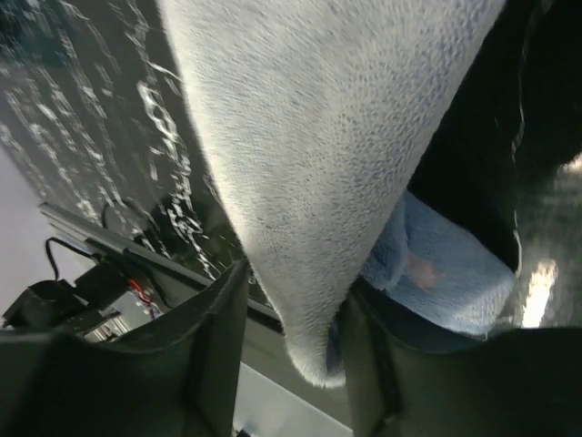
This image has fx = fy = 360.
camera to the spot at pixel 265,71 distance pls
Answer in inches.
about 4.3 in
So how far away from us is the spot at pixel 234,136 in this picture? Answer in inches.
about 4.8 in
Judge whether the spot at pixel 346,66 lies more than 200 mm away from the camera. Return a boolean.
false
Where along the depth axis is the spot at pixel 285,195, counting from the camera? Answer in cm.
about 12.1 cm
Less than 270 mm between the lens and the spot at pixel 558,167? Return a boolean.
true
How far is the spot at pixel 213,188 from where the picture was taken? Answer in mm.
about 268 mm
